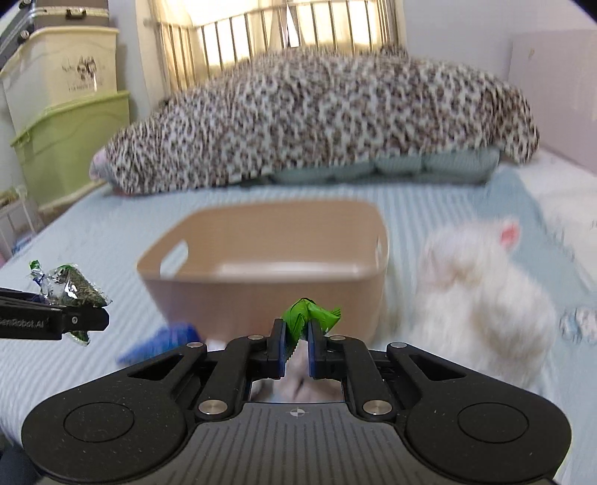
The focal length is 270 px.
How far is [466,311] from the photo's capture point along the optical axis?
0.229 metres

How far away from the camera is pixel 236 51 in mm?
1563

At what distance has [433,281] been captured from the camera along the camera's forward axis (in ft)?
0.930

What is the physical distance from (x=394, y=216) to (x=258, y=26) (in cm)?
186.5

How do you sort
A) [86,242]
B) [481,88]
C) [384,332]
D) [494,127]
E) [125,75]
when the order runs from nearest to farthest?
[384,332] < [481,88] < [494,127] < [86,242] < [125,75]

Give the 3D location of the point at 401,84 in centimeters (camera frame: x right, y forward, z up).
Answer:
(26.0, 56.0, 44.4)

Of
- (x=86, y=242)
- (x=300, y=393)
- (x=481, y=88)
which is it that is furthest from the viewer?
(x=86, y=242)

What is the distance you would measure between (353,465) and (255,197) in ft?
2.303

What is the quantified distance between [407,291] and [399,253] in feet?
0.321

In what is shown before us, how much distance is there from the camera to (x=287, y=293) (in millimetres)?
251

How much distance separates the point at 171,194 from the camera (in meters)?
0.828

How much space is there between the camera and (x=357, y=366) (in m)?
0.077

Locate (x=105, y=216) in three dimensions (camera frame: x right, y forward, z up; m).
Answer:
(-0.644, 0.768, 0.153)

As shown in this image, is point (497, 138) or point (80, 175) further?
point (80, 175)

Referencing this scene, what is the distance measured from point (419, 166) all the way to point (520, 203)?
306 millimetres

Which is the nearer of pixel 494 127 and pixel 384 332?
pixel 384 332

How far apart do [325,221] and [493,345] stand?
29.2 centimetres

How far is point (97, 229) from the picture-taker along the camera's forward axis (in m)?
0.692

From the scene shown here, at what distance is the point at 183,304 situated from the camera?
0.287m

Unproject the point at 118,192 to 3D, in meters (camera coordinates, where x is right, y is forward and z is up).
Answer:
(-0.770, 1.003, 0.303)

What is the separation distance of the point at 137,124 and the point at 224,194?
0.521m

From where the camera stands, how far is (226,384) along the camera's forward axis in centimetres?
6.7

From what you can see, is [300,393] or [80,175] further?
[80,175]
